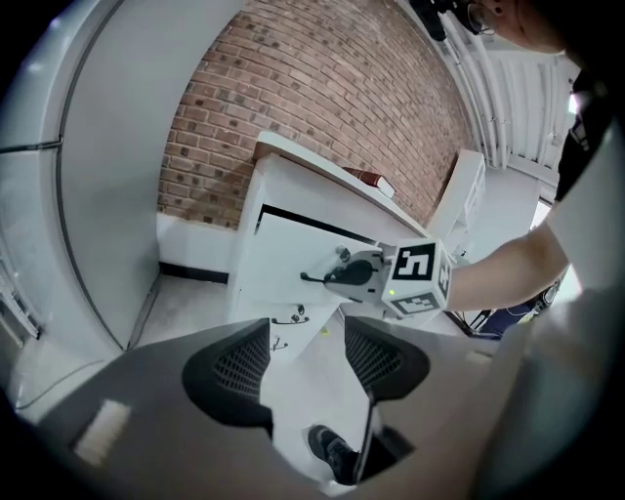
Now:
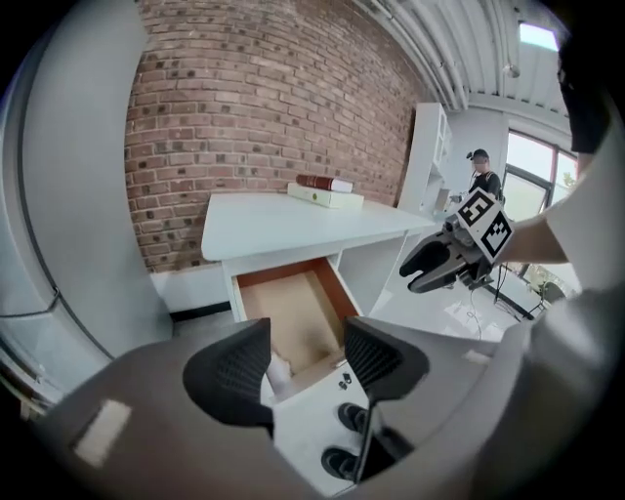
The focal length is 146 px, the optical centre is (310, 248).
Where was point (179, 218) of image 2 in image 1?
[211, 166]
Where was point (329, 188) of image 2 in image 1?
[375, 185]
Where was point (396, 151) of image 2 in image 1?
[432, 187]
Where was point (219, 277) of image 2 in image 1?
[226, 244]
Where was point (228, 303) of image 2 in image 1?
[225, 275]
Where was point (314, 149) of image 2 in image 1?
[362, 155]
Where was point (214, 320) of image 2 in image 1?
[200, 287]
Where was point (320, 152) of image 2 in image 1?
[366, 159]
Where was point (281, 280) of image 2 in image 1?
hidden
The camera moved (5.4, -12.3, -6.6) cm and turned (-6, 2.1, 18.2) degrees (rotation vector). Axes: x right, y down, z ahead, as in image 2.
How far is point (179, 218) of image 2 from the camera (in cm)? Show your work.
In image 1: (211, 166)
Lens distortion: too large to triangulate
Estimated depth ~ 56.7 cm
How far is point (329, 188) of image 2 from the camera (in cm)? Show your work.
In image 1: (375, 185)
Lens distortion: too large to triangulate
Estimated depth ~ 54.8 cm
